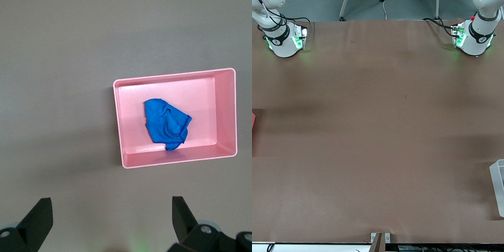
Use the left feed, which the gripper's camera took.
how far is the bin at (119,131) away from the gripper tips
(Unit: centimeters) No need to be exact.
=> 40
